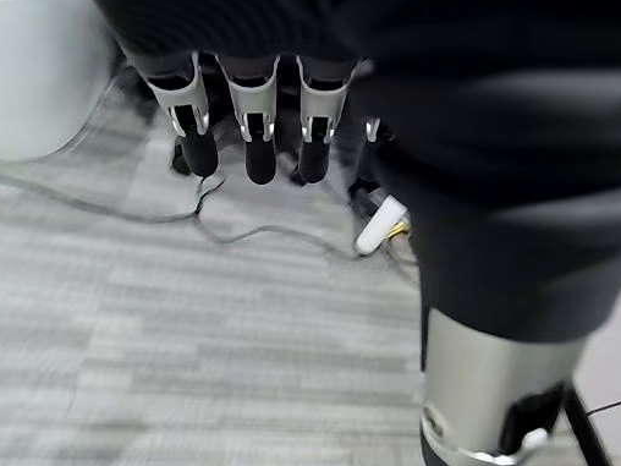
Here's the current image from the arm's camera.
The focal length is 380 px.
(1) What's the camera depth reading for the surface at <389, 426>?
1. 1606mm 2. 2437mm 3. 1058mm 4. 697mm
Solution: 4
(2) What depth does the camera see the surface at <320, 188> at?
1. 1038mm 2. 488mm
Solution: 1
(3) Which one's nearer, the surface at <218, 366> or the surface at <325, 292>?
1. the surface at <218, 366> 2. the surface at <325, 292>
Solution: 1
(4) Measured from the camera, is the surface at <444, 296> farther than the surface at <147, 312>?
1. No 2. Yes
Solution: 1
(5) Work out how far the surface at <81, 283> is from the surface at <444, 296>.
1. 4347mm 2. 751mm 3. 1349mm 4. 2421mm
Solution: 2
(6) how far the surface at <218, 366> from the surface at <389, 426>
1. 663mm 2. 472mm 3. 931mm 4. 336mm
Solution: 4
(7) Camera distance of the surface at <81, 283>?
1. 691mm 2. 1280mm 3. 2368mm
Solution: 1
